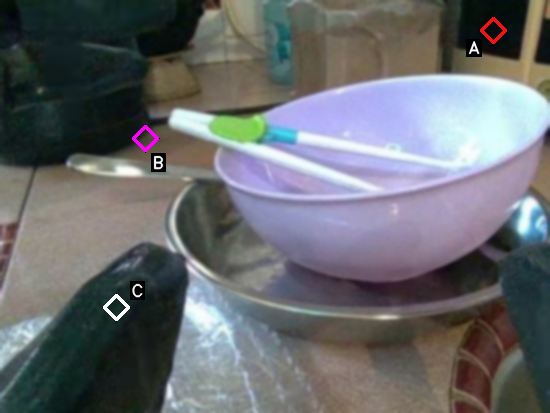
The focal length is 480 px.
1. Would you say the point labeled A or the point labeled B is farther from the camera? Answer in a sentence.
The point labeled B, it's more distant.
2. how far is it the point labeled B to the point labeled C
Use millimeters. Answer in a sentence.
The distance is about 408 mm.
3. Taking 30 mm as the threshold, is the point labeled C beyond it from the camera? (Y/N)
Y
